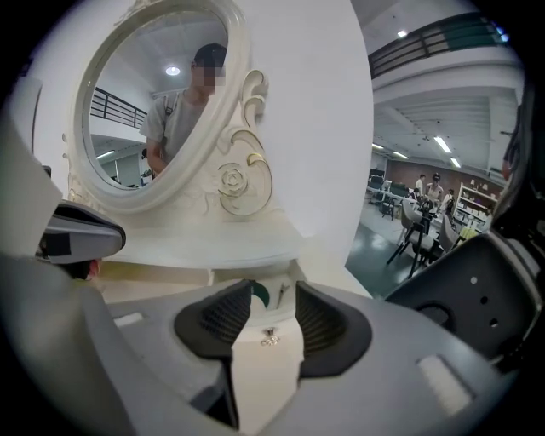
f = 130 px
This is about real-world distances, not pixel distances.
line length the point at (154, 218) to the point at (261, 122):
12.4 inches
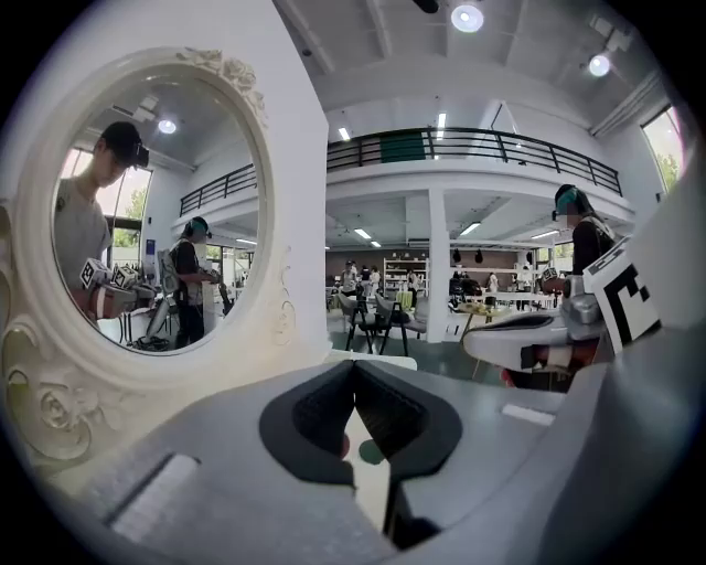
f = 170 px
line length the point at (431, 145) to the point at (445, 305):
107.6 inches
